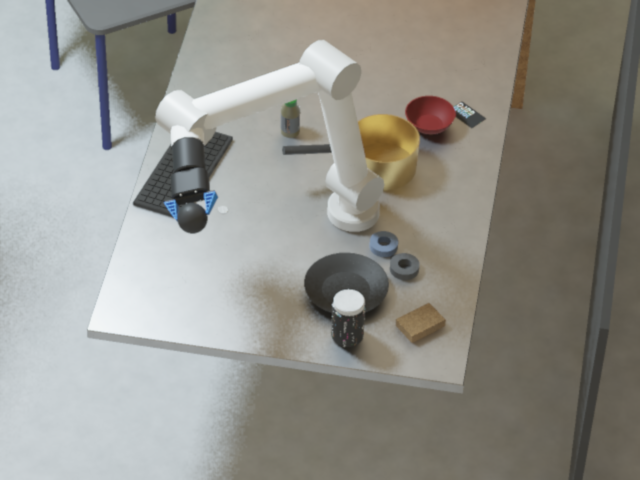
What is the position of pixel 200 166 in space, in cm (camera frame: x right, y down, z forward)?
(-25.9, -15.9, 478.3)

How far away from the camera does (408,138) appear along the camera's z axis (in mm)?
5352

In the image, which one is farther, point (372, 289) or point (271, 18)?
point (271, 18)

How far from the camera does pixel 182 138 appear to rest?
4813 mm

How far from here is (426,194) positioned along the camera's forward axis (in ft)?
17.343

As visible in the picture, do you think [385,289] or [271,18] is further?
[271,18]

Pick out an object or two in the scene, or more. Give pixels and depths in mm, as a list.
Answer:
- bowl [430,114]: 5475 mm

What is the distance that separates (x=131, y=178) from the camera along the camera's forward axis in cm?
622.4

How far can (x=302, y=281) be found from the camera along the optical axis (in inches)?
199.98

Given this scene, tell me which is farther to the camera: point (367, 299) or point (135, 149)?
point (135, 149)

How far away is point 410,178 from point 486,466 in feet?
2.556

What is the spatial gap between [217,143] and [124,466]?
848 millimetres

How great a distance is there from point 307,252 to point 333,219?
0.110 meters

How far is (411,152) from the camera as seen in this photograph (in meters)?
5.366

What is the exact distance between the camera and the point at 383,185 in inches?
203.03

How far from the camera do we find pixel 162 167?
530.5 cm

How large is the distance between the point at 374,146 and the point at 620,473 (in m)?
1.034

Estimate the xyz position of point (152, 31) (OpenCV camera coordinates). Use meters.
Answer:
(-0.506, -0.630, 6.665)
